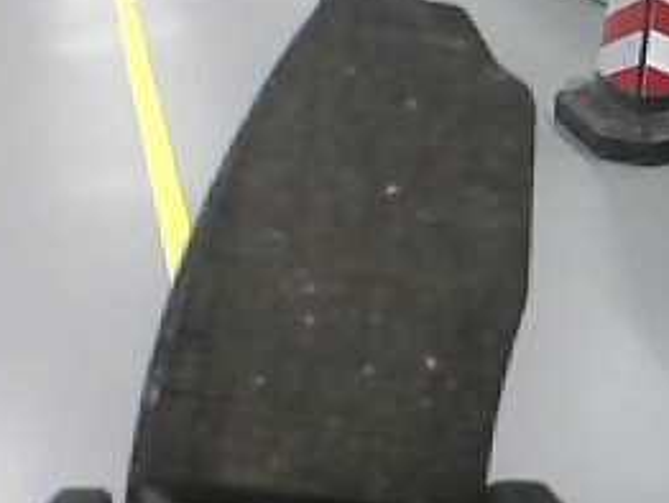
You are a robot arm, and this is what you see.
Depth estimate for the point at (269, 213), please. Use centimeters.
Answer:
Looks like 13.5 centimeters.
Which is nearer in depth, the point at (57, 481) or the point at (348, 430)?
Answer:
The closer one is the point at (348, 430).
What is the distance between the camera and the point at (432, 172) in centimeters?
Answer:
About 14.5 centimeters from the camera.
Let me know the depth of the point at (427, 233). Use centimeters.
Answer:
About 14.2 centimeters.
